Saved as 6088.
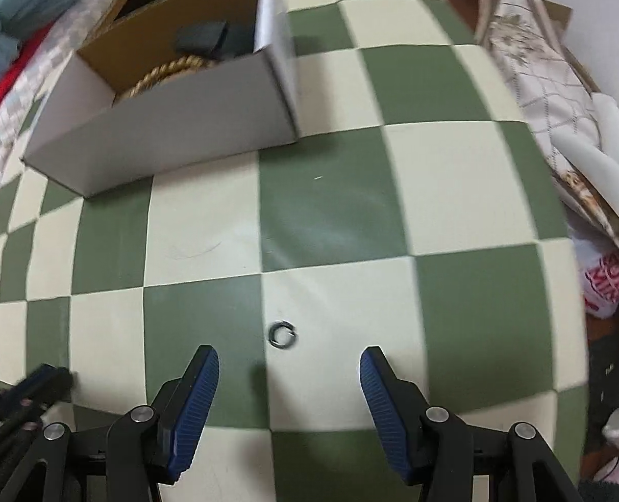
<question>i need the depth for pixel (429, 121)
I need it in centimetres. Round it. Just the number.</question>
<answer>17</answer>
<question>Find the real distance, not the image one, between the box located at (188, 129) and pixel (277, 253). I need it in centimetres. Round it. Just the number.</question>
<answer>8</answer>
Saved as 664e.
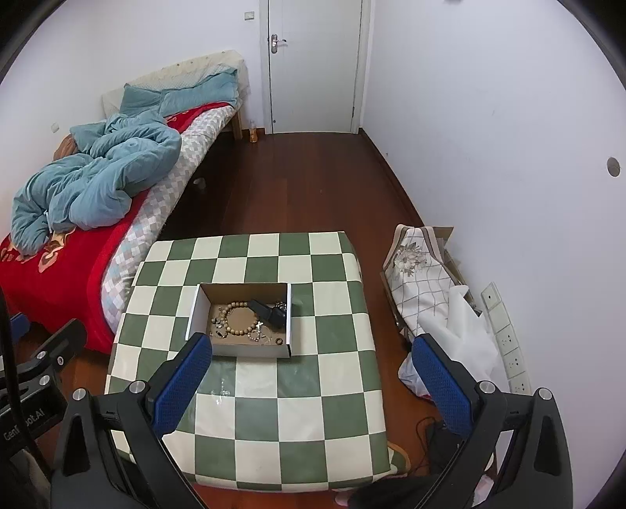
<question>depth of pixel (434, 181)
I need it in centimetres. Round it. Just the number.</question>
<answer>105</answer>
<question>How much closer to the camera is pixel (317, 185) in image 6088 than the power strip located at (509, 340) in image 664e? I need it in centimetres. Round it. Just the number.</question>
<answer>41</answer>
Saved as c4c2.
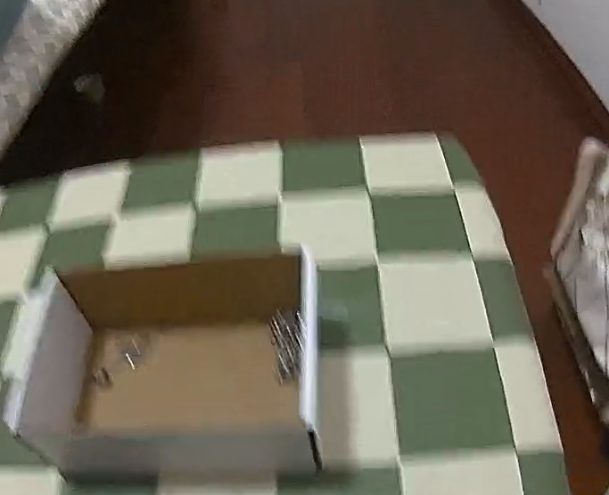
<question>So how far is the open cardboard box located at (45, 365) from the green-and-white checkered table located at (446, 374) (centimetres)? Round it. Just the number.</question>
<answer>27</answer>
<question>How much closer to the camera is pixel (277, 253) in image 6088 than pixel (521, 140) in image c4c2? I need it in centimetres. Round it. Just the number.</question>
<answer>108</answer>
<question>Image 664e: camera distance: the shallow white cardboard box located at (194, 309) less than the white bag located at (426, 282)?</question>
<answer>yes</answer>
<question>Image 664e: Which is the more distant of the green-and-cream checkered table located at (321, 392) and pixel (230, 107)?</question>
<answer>pixel (230, 107)</answer>
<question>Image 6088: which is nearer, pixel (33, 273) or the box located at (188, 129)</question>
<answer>box located at (188, 129)</answer>
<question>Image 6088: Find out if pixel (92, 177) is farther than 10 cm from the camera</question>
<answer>yes</answer>
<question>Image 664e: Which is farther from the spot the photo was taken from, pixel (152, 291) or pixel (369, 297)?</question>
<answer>pixel (369, 297)</answer>
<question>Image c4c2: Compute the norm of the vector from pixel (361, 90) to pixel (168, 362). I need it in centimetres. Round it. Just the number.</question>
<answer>118</answer>
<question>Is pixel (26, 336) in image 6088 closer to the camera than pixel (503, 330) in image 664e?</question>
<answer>yes</answer>
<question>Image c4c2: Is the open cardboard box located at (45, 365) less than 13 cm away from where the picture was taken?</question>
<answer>no</answer>
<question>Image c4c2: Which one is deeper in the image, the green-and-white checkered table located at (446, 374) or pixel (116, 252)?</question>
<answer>pixel (116, 252)</answer>
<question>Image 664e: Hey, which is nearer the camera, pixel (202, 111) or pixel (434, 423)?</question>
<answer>pixel (434, 423)</answer>
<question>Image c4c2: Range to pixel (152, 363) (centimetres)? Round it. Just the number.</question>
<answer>38</answer>
